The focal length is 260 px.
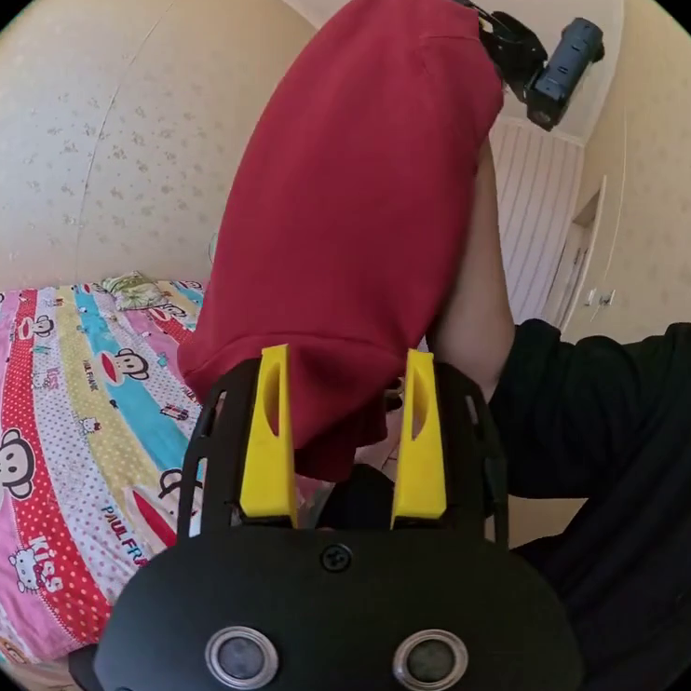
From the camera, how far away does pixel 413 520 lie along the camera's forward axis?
5.9 cm

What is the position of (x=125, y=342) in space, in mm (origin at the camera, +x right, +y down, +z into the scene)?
(-887, -20, 842)

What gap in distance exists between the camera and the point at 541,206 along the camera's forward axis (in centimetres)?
207.7

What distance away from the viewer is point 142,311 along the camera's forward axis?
1.145 metres

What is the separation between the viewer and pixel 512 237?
228.9cm

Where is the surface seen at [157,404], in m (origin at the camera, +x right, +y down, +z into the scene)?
(-0.544, 0.167, 0.638)

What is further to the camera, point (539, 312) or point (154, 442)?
point (539, 312)

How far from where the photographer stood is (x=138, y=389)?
655 mm

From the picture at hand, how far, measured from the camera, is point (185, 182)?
4.744 feet

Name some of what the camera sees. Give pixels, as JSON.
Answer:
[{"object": "red shirt", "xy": [354, 214]}, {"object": "bed", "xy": [37, 418]}]

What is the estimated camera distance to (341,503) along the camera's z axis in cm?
61.7

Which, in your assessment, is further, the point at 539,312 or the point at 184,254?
the point at 539,312

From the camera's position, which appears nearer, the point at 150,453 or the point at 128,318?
the point at 150,453

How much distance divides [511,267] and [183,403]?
293.6cm

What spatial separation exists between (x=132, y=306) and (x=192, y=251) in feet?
2.578

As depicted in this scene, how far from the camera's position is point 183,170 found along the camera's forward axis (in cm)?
138.8

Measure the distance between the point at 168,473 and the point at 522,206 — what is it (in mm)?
3324

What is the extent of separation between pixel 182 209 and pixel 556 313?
329.3cm
